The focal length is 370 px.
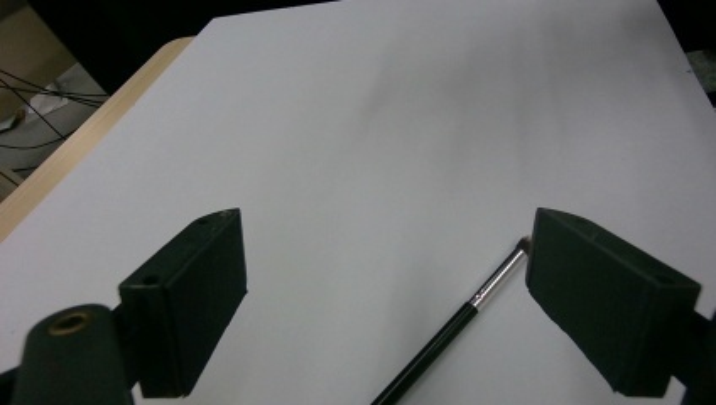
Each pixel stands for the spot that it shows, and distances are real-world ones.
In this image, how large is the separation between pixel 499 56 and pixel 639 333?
307mm

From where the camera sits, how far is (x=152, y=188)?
11.93 inches

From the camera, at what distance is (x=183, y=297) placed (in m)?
0.069

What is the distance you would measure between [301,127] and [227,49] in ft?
0.696

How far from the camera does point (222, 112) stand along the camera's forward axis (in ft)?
1.170

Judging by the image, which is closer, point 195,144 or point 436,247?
point 436,247

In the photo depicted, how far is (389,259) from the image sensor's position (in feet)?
0.701

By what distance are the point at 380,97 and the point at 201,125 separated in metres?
0.173

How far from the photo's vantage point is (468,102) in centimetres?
28.9

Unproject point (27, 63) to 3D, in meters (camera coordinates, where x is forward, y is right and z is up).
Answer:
(1.320, -1.197, 0.505)

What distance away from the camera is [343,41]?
394mm

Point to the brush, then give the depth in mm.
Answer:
[473, 299], 187 mm

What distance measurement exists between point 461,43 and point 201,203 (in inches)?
10.73

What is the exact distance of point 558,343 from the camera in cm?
16.6

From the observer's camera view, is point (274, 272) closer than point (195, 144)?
Yes

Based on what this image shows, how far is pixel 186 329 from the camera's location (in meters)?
0.069

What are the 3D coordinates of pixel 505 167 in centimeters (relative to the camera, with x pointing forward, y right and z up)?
(23.9, 9.6, 2.3)

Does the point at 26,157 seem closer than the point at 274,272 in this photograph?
No
